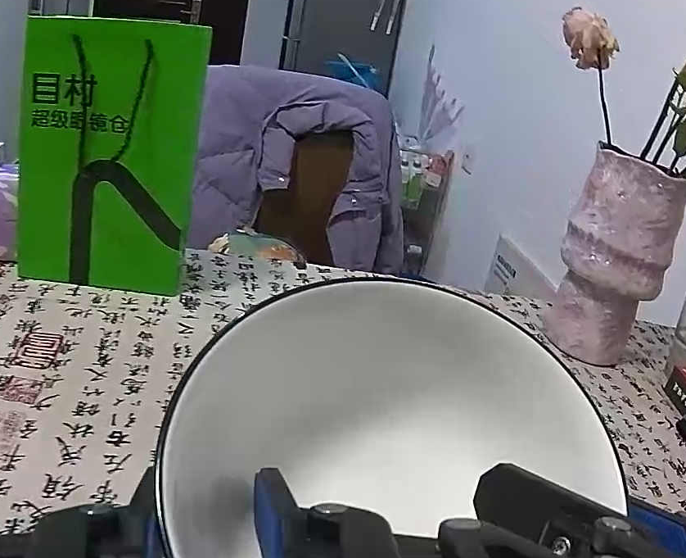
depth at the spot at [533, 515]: 140 millimeters
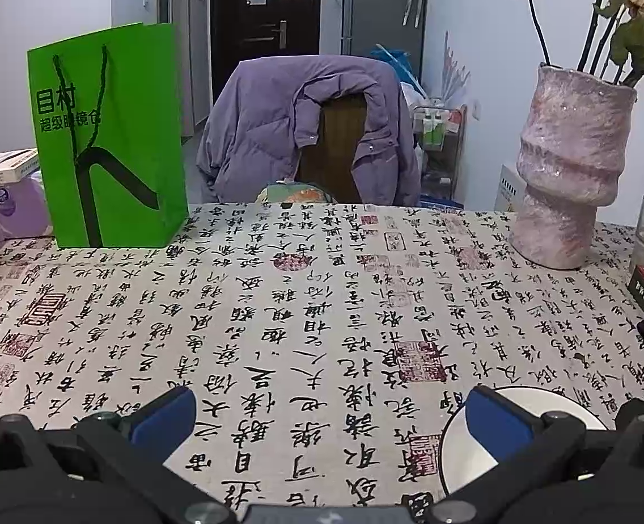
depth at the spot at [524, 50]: 1235 millimeters
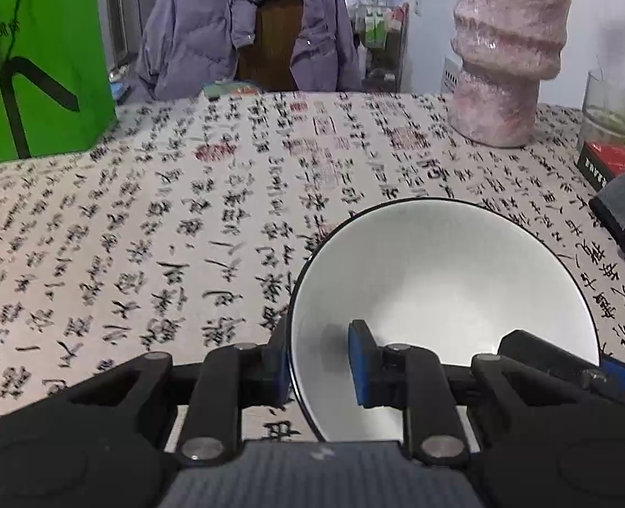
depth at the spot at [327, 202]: 356 millimeters
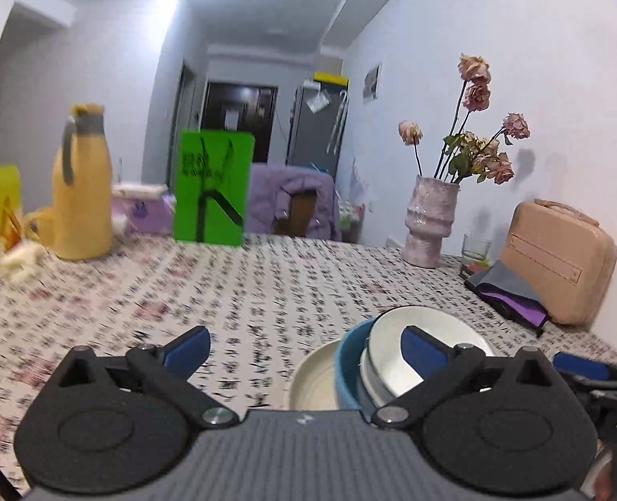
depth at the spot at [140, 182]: 2563 millimeters
